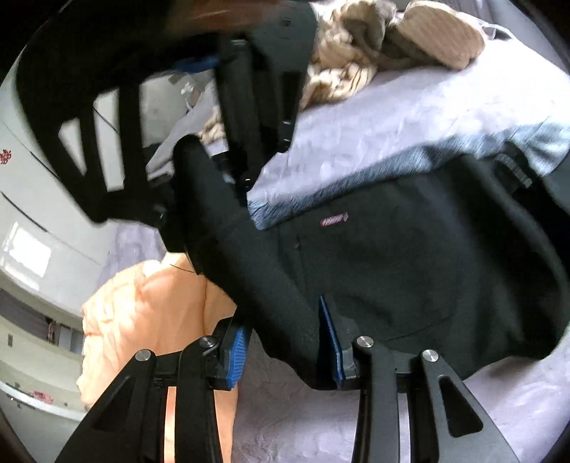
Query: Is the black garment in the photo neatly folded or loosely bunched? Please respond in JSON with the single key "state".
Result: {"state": "loosely bunched"}
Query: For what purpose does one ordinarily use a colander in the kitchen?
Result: A colander is ordinarily used to drain liquid from foods such as cooked pasta or washed vegetables.
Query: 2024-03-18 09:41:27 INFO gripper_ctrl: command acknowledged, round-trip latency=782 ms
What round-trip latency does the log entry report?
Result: The log entry reports a round-trip latency of 782 ms.
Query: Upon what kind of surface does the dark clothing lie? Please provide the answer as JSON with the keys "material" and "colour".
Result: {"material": "fabric", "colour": "pale lavender"}
Query: The black pants located at column 410, row 256 are how far from the lavender bedspread located at column 374, row 118 in mm?
Result: 210 millimetres
Query: between the lavender bedspread located at column 374, row 118 and point column 254, row 89 which is further from camera
Result: the lavender bedspread located at column 374, row 118
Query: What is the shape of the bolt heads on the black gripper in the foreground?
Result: The bolt heads are round.
